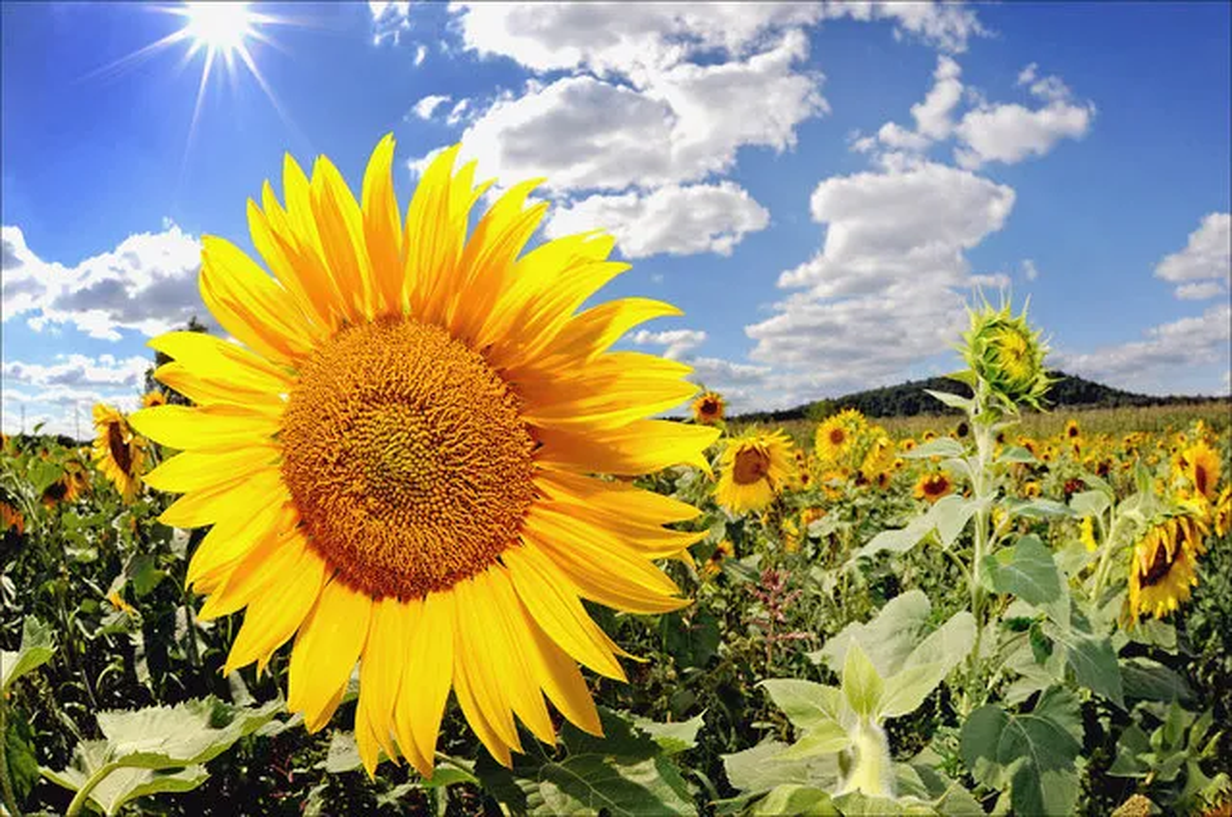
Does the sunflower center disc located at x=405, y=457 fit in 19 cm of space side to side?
Yep.
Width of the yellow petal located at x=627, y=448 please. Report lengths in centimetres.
2.1 cm.
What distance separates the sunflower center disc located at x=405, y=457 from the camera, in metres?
0.577 m.
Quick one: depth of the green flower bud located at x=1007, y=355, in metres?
0.903 m.
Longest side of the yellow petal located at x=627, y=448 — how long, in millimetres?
80 mm.
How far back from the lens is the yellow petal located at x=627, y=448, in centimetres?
57.6 cm.
